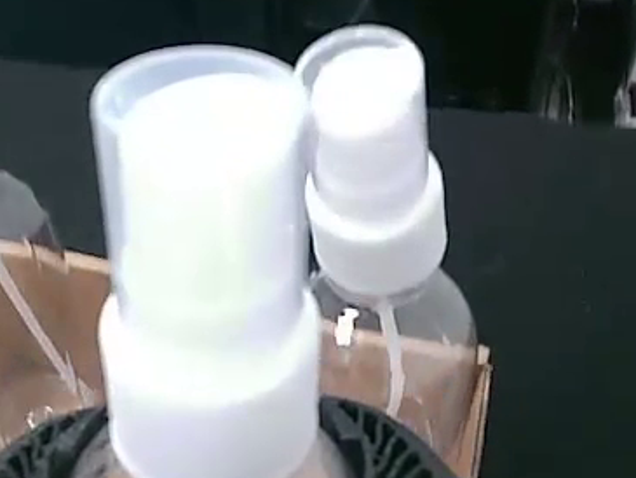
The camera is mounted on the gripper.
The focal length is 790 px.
In camera coordinates, the point at (53, 405) has a depth of 23 cm.
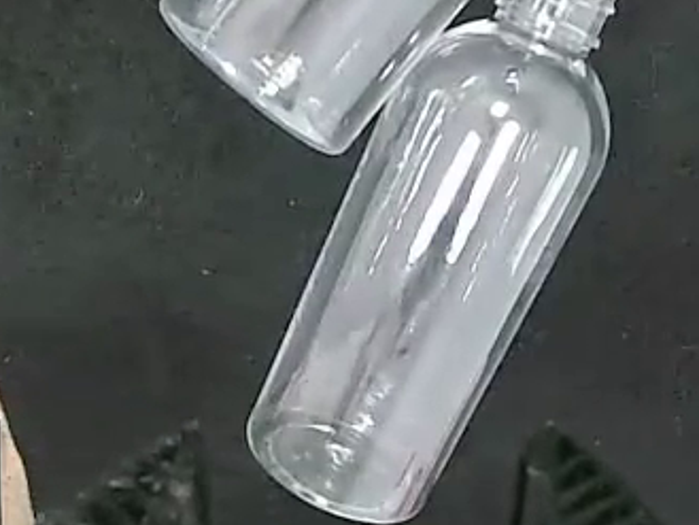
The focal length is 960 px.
In camera coordinates, the point at (115, 160) has a depth of 20 cm.
